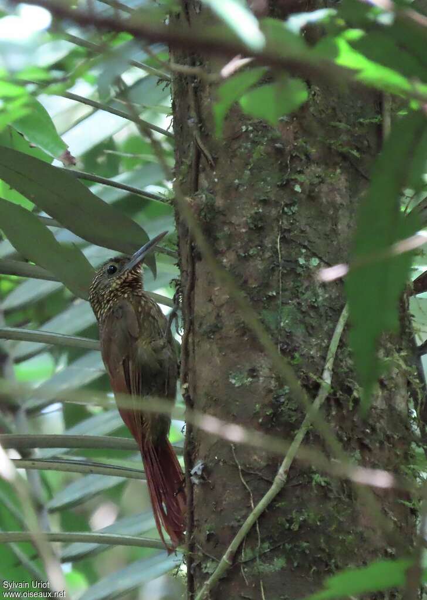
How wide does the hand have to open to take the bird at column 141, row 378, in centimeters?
5.3cm
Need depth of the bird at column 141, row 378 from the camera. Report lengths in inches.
38.2in
